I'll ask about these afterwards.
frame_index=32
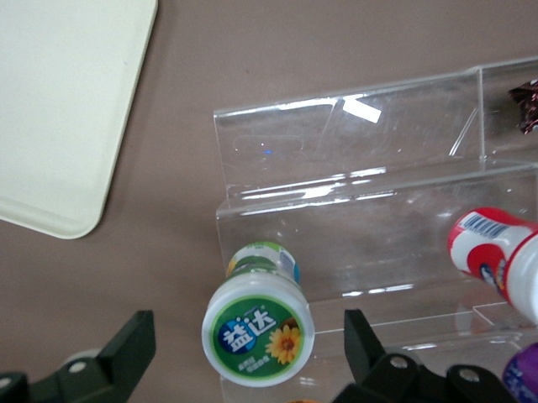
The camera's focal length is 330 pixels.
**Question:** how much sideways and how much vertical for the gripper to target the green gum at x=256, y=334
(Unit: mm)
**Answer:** Right by 2 millimetres; down by 9 millimetres

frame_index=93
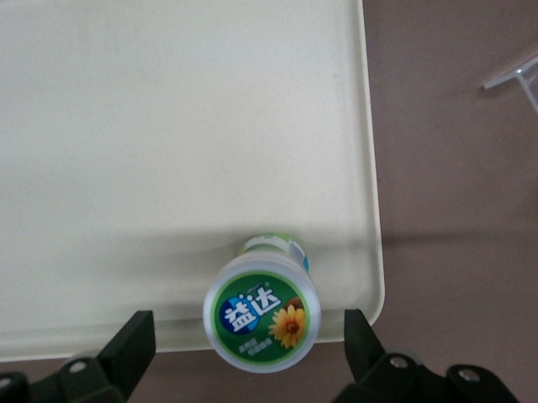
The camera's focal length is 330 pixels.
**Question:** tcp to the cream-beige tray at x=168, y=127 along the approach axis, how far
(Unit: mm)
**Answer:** 83 millimetres

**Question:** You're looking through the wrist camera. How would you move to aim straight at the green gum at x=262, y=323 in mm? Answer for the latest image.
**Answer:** Right by 5 millimetres; down by 2 millimetres

